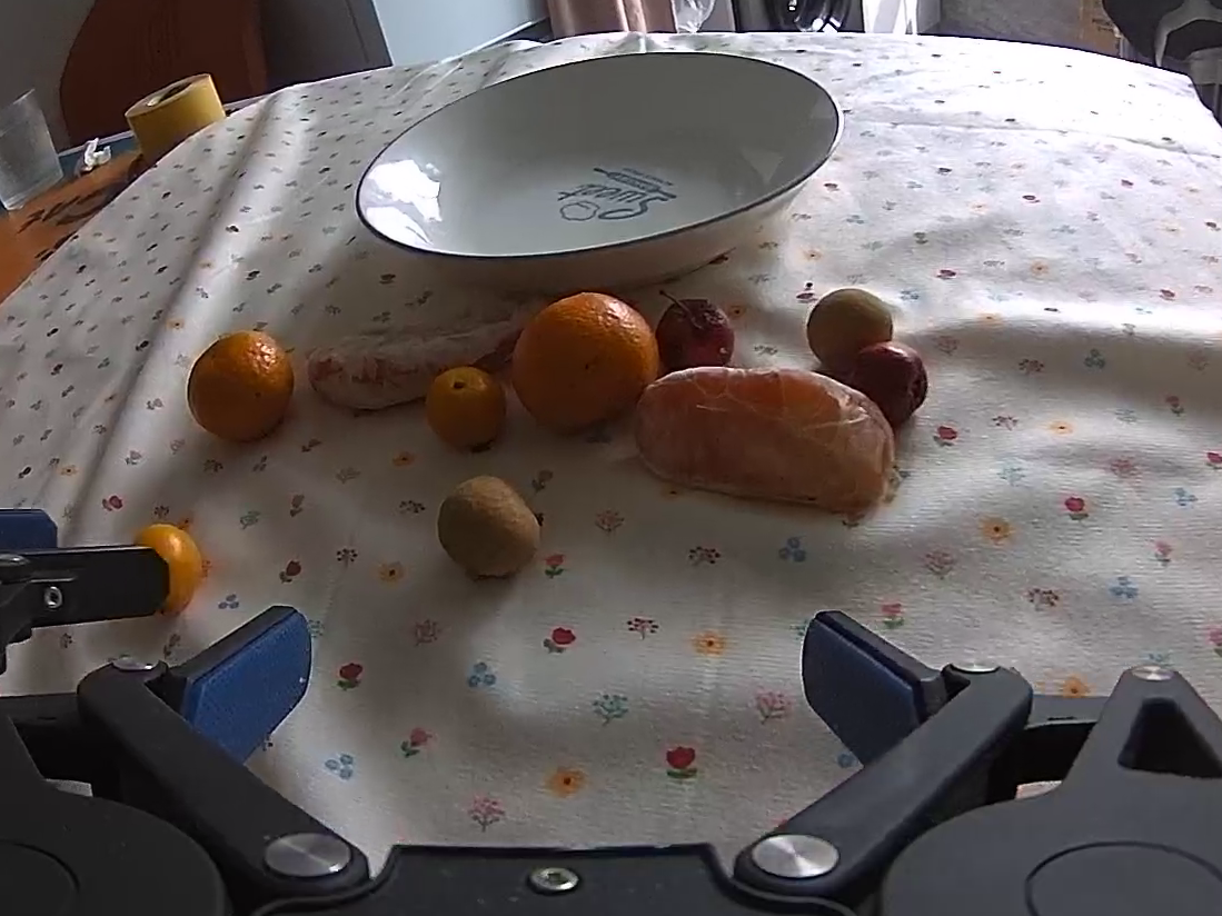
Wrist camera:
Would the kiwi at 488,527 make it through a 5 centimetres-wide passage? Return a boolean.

True

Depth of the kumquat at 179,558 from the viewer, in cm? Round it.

It's about 23 centimetres away.

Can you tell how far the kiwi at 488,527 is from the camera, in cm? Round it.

Close to 21 centimetres.

